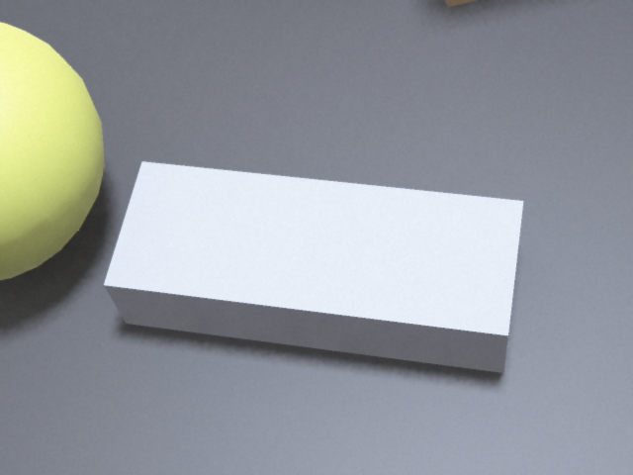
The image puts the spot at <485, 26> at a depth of 361 millimeters.
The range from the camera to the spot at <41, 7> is 385 millimeters.
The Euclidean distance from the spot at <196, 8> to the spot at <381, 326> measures 146 millimeters.
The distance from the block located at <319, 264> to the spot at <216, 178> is 41 millimeters.
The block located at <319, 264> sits 296 millimeters from the camera.
